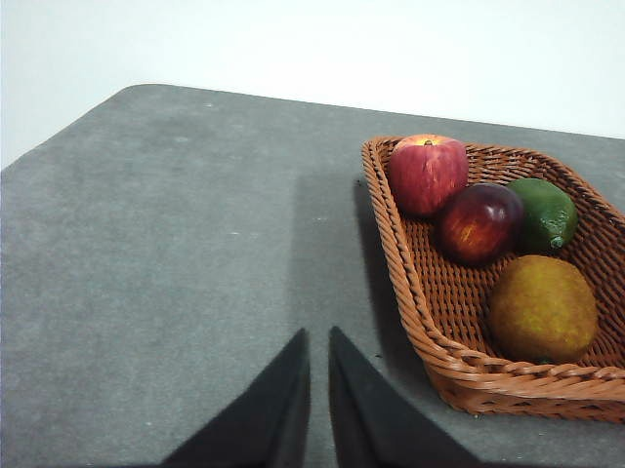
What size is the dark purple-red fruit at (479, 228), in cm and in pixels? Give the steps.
Actual size ≈ 6.2 cm
Edge pixels: (479, 183), (479, 265)
Size in the image = 265 − 183 = 82 px
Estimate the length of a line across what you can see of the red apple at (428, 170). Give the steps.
Actual size ≈ 7.3 cm
Edge pixels: (428, 134), (428, 216)
Size in the image = 216 − 134 = 82 px
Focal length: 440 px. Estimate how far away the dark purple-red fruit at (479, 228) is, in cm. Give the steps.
Depth = focal length × actual size / size in the image = 440 × 6.2 / 82 = 33.3 cm
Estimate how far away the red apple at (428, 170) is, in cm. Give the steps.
Depth = focal length × actual size / size in the image = 440 × 7.3 / 82 = 39.2 cm
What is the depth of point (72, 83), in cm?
67.0
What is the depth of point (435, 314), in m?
0.30
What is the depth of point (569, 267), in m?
0.27
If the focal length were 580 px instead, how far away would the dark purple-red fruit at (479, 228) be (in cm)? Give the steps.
Depth = focal length × actual size / size in the image = 580 × 6.2 / 82 = 43.9 cm
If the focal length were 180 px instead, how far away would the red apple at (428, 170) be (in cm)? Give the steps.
Depth = focal length × actual size / size in the image = 180 × 7.3 / 82 = 16.0 cm
